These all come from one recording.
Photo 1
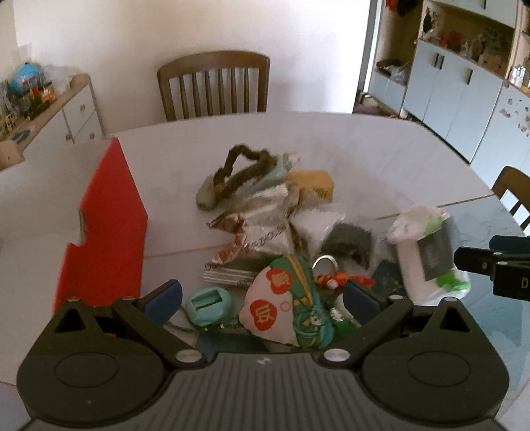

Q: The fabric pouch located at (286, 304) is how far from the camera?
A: 6.6 inches
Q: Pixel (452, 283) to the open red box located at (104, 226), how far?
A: 11.4 inches
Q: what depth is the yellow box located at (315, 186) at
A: 10.6 inches
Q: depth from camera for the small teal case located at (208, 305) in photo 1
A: 7.3 inches
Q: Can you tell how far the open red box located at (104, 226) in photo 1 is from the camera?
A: 6.2 inches
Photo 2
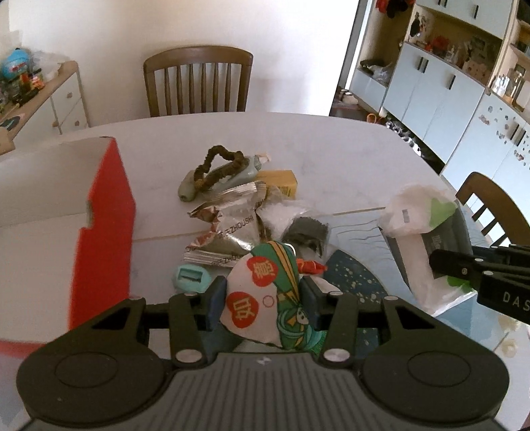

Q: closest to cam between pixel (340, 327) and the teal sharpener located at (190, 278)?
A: pixel (340, 327)
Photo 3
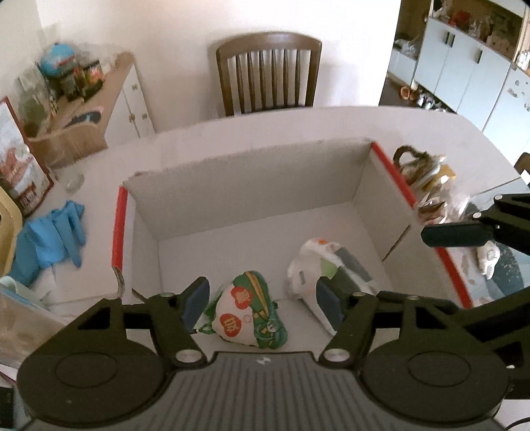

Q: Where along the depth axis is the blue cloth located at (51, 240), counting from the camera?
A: 10.4 inches
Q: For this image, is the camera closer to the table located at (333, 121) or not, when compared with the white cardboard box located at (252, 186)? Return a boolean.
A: false
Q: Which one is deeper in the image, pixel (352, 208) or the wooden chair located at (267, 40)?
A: the wooden chair located at (267, 40)
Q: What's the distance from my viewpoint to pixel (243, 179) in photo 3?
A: 10.5 inches
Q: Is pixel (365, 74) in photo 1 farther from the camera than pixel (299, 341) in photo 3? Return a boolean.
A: true
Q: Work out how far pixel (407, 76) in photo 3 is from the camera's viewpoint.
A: 84.7 inches
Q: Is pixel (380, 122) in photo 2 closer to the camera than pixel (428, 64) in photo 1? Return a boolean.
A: false
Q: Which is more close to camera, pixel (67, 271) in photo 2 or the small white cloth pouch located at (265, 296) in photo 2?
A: the small white cloth pouch located at (265, 296) in photo 2
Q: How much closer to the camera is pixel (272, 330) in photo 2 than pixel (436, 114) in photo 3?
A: 15.7 inches
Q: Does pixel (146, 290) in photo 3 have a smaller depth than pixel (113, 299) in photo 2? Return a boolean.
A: false
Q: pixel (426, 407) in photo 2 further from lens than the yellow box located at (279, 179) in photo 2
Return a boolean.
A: false
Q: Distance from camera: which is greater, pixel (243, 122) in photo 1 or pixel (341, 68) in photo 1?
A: pixel (341, 68) in photo 1
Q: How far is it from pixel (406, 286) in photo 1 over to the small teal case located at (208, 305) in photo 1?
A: 7.3 inches
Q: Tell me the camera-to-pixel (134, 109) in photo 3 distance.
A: 28.7 inches
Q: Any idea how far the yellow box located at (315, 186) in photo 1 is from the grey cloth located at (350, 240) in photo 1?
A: 2.9 inches
